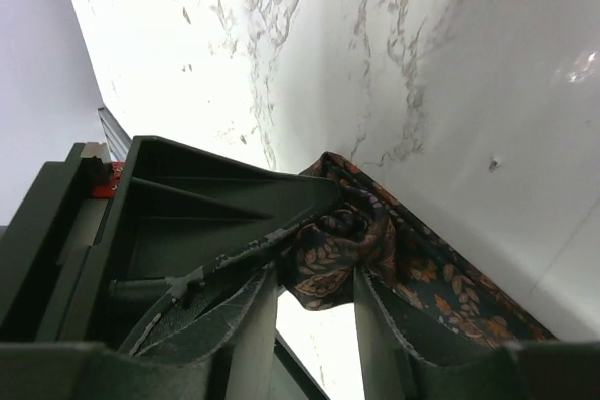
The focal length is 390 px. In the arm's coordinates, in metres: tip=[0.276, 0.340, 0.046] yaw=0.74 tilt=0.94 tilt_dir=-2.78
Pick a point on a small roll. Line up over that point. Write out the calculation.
Small roll: pixel (347, 239)
Spot straight below the gripper: (381, 237)
Error right in the picture ≈ 0.004 m
Error up in the picture ≈ 0.012 m
Picture right, in the arm's axes = (cos(yaw), sin(yaw)) = (cos(0.74), sin(0.74)) = (0.738, 0.674)
Picture up, in the arm's axes = (-sin(yaw), cos(yaw)) = (-0.674, 0.738)
Move = error right × picture right + error up × picture up = 0.004 × (0.738, 0.674) + 0.012 × (-0.674, 0.738) = (-0.005, 0.012) m
New position = tip + move = (0.276, 0.340) + (-0.005, 0.012) = (0.271, 0.352) m
Length of the move = √((-0.005)² + 0.012²) = 0.013 m
Lined up before moving (within 0.02 m)? 0.013 < 0.02, so yes
